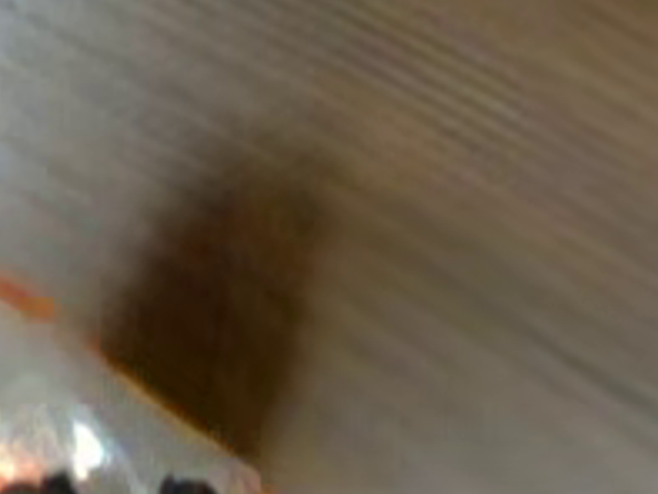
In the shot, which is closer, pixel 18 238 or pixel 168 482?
pixel 168 482

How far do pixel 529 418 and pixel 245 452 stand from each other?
35 millimetres

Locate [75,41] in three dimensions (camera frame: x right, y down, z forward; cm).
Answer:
(-3.0, -2.4, 12.4)

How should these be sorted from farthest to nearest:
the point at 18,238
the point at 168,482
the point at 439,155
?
the point at 18,238 > the point at 439,155 > the point at 168,482

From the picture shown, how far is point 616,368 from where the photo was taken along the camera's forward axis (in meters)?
0.117

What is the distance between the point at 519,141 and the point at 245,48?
0.098ft

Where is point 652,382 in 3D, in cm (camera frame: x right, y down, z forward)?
(3.1, 1.3, 11.7)

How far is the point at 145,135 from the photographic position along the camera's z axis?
0.126m

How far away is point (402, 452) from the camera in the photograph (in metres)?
0.129

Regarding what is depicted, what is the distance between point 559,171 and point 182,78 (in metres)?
0.041

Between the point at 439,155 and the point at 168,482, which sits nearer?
the point at 168,482

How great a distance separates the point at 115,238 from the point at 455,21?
0.163 feet

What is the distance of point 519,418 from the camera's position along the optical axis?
0.123m

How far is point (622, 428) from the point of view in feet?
0.391

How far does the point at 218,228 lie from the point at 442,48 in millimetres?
34

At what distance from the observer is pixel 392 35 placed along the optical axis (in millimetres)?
112

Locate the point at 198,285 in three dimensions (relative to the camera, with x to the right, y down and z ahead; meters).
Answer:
(-0.016, 0.005, 0.131)

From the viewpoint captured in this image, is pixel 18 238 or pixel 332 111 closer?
pixel 332 111

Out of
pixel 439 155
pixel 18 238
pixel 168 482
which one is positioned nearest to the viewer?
pixel 168 482

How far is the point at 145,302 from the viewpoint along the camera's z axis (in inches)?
5.29

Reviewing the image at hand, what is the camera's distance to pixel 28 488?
0.088m

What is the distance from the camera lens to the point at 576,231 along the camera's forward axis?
11.3 cm

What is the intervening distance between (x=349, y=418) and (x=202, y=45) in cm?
4.6
